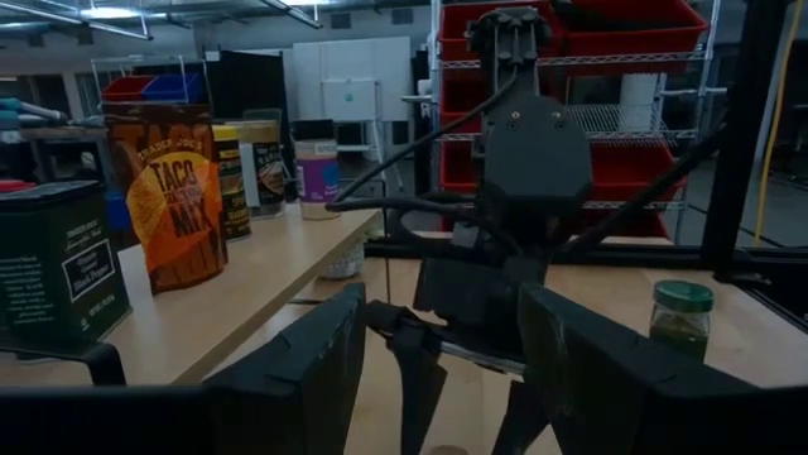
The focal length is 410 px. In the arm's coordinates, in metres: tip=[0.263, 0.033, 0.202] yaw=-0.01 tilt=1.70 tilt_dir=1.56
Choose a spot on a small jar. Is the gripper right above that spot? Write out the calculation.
Small jar: at (679, 317)
Spot straight below the gripper: below the image
Gap right in the image ≈ 0.217 m
Gap up in the image ≈ 0.213 m
Image right, in the arm's axes = (cos(yaw), sin(yaw)) = (cos(-0.01), sin(-0.01)) = (1.000, -0.010)
Image up, in the arm's axes = (-sin(yaw), cos(yaw)) = (0.010, 1.000)
Move = gap right * image right + gap up * image up = 0.217 * (1.000, -0.010) + 0.213 * (0.010, 1.000) = (0.219, 0.211) m
Target = tip + move = (0.263, 0.033) + (0.219, 0.211) = (0.482, 0.244) m
Distance to move = sqrt(0.219^2 + 0.211^2) = 0.304 m
Lined up (within 0.02 m)? 0.304 >= 0.02, so no
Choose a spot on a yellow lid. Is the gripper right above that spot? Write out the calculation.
Yellow lid: at (225, 133)
Spot straight below the gripper: below the image
Gap right in the image ≈ -0.176 m
Gap up in the image ≈ 0.278 m
Image right, in the arm's axes = (cos(yaw), sin(yaw)) = (cos(-0.01), sin(-0.01)) = (1.000, -0.010)
Image up, in the arm's axes = (-sin(yaw), cos(yaw)) = (0.010, 1.000)
Move = gap right * image right + gap up * image up = -0.176 * (1.000, -0.010) + 0.278 * (0.010, 1.000) = (-0.173, 0.280) m
Target = tip + move = (0.263, 0.033) + (-0.173, 0.280) = (0.090, 0.313) m
Distance to move = sqrt((-0.173)^2 + 0.280^2) = 0.329 m
Lined up (within 0.02 m)? 0.329 >= 0.02, so no
